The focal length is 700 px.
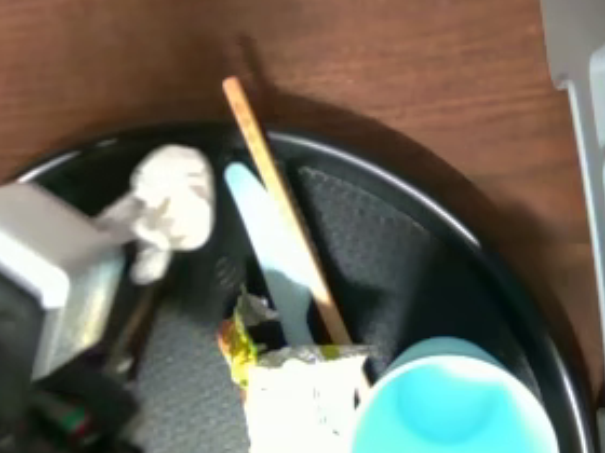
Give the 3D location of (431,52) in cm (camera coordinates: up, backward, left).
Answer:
(8.3, -32.9, -6.1)

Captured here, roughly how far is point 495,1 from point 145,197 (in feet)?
0.601

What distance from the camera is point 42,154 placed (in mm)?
363

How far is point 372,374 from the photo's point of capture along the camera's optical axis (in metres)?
0.335

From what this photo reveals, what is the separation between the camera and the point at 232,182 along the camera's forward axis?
0.340 m

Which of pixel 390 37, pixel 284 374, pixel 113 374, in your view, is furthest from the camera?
pixel 390 37

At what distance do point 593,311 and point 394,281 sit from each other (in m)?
0.094

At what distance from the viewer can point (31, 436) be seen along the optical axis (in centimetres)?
22.0

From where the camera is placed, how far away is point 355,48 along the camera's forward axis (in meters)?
0.335

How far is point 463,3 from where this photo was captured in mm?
325

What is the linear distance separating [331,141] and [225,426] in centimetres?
14.9

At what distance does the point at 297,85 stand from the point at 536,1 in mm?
120

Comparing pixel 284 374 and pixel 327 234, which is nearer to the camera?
pixel 284 374

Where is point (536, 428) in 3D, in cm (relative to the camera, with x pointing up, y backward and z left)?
(-7.5, -25.5, -8.7)

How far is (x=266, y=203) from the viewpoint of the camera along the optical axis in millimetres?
335

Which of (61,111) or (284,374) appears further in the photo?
(61,111)

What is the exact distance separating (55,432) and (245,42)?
0.203 metres

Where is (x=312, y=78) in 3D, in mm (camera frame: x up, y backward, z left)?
(71, -339, -5)

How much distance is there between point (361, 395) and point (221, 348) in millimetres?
76

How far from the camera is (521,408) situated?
0.890ft

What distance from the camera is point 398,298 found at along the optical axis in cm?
33.2

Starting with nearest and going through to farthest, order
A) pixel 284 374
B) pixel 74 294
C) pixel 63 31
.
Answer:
pixel 74 294, pixel 284 374, pixel 63 31

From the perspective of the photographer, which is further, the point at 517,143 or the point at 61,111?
the point at 61,111
